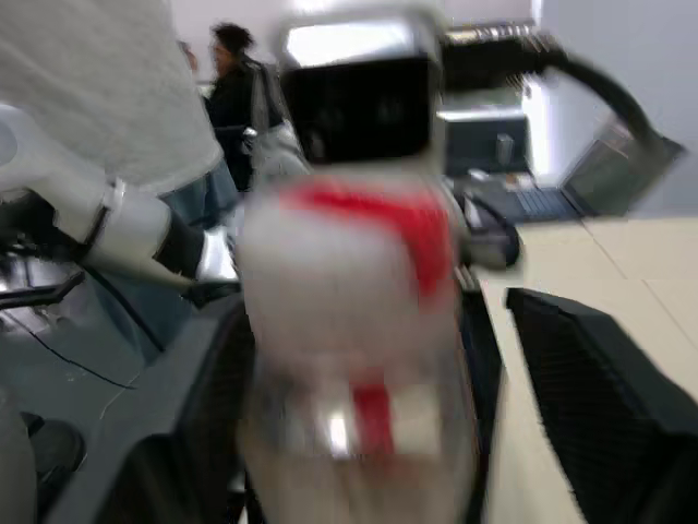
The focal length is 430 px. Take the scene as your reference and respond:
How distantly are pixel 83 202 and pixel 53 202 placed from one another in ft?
0.055

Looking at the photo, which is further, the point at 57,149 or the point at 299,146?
the point at 57,149

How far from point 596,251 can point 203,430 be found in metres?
0.617

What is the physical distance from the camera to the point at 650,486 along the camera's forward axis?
6.1cm

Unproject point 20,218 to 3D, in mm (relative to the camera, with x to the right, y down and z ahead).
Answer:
(-202, -27, 264)

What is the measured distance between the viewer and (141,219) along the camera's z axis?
0.313m

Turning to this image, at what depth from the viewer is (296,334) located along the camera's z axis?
0.083m

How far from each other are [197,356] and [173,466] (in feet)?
0.054

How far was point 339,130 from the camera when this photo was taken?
12.0cm

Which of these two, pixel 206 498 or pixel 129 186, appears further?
pixel 129 186

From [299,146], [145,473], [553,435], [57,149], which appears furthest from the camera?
[57,149]

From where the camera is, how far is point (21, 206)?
264 millimetres

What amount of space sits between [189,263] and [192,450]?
1.005ft

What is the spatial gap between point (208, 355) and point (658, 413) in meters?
0.068

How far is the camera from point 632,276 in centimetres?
51.1

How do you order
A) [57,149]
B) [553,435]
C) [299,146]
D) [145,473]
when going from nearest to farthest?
[145,473], [553,435], [299,146], [57,149]

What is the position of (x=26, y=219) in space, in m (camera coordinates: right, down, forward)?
(-0.200, -0.026, 0.267)

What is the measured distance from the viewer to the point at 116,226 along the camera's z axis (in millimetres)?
300

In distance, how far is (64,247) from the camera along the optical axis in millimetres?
287

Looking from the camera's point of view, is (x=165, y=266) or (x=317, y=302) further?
(x=165, y=266)

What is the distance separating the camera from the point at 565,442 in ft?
0.253

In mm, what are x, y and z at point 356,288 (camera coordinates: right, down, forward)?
(2, 5, 77)

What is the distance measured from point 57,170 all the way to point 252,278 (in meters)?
0.264
